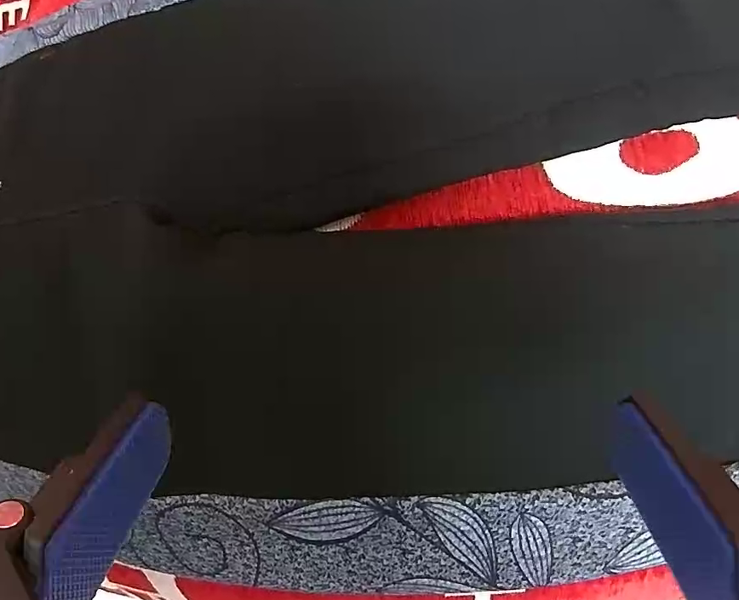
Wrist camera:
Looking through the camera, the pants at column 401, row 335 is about 21.0 centimeters away.
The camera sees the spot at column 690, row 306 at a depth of 19.1 centimeters.
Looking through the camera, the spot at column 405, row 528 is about 19.7 centimeters away.
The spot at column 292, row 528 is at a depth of 20.4 centimeters.
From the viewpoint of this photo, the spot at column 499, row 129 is 22.3 centimeters away.
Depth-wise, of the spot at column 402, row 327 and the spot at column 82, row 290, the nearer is the spot at column 402, row 327.
